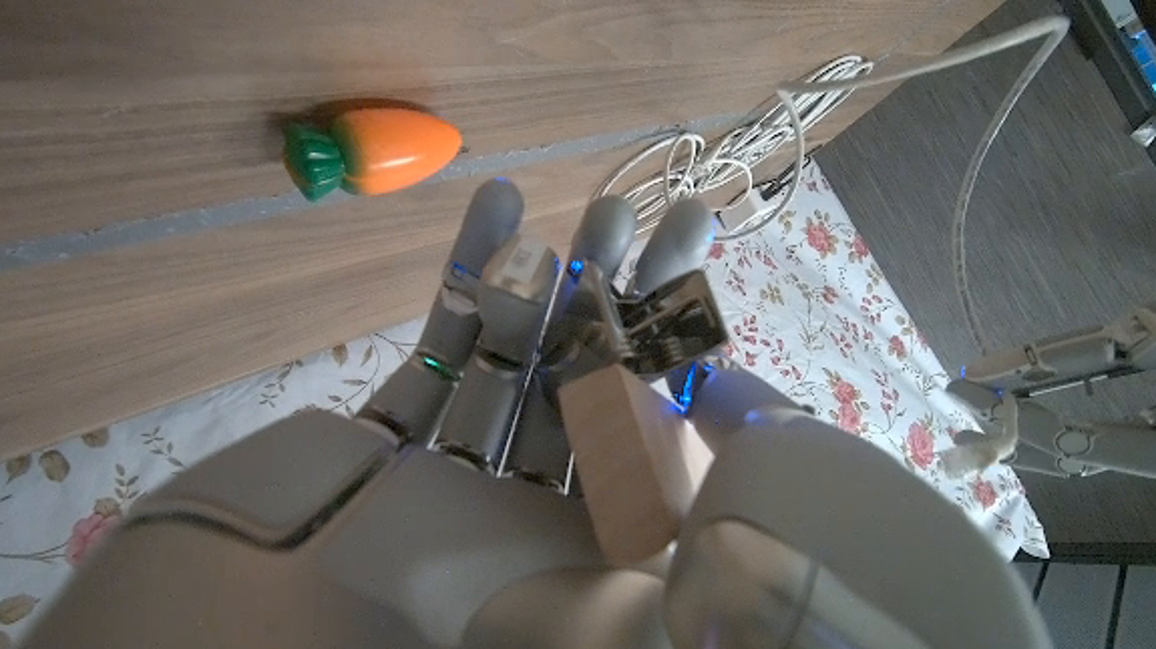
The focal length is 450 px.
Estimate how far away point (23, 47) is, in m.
0.145
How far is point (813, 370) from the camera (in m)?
0.831
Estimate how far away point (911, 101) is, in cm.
158.1
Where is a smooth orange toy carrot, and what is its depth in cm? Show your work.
Position in the image: (382, 147)
Endpoints: (285, 159), (460, 143)
Apparent span = √((460 - 285)² + (159 - 143)²) = 176 px
True span ≈ 9.0 cm
Distance from the camera = focal length × true span / apparent span = 450 × 9.0 / 176 = 23.0 cm
